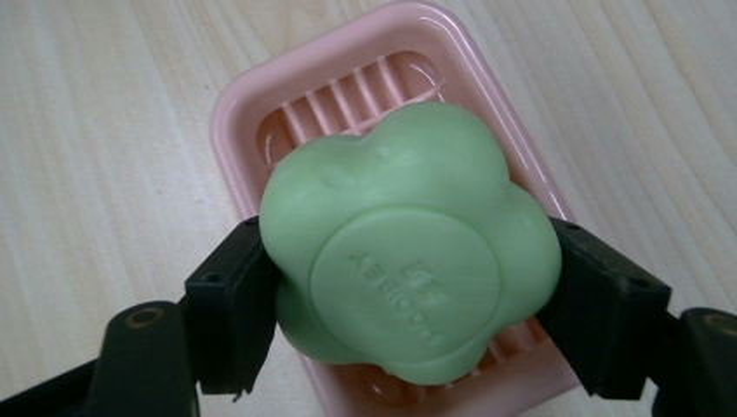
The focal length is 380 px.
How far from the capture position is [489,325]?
7.0 centimetres

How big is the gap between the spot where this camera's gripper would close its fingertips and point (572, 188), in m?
0.070

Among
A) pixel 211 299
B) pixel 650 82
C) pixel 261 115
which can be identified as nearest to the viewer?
pixel 211 299

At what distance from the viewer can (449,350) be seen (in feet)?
0.226

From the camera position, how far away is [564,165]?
0.446ft

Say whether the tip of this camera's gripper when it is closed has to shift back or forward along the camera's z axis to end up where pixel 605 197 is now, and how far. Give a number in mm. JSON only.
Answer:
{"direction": "forward", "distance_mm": 21}

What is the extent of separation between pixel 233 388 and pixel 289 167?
0.042 meters

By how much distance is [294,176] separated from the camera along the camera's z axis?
0.069 meters

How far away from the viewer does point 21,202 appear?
0.150 m

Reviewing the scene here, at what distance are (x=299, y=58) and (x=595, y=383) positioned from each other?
0.108 metres

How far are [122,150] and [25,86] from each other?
0.053 metres

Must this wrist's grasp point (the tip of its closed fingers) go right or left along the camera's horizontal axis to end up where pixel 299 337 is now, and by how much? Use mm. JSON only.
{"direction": "left", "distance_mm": 22}

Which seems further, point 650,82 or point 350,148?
point 650,82

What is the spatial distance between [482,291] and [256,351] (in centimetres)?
4.6

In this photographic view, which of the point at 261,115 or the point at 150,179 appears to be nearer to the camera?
the point at 261,115

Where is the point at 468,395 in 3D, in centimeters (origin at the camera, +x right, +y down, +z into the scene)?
(2.8, 5.2, 10.4)

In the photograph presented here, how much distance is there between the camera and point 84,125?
15.2 centimetres

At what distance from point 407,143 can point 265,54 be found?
10.8cm

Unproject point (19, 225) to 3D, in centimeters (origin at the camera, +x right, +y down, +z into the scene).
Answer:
(-13.8, 0.7, 14.9)

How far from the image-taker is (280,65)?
11.2 centimetres

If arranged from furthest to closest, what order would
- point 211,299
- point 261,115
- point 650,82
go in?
point 650,82 > point 261,115 > point 211,299

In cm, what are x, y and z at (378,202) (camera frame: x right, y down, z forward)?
(0.2, -0.1, 6.5)

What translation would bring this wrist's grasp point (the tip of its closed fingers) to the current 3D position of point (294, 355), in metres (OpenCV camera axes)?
(-0.035, 0.046, 0.023)

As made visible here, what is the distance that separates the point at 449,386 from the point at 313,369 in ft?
0.131

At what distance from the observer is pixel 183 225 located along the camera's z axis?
5.67 inches

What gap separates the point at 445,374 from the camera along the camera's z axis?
0.229 feet

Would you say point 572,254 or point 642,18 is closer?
point 572,254
